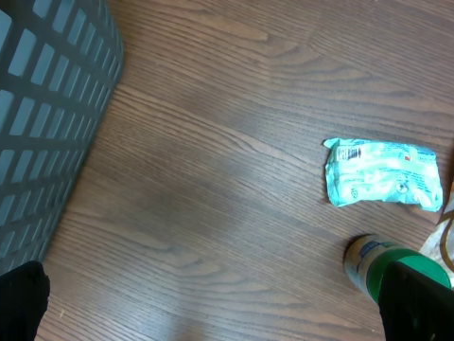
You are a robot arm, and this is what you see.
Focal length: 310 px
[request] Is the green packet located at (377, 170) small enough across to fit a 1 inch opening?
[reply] no
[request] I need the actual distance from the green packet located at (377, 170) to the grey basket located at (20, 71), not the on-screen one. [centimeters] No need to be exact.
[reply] Approximately 35 centimeters.
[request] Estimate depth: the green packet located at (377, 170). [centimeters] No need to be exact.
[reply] The green packet located at (377, 170) sits about 34 centimeters away.
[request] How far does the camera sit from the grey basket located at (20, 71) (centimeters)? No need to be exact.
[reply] Maybe 18 centimeters.
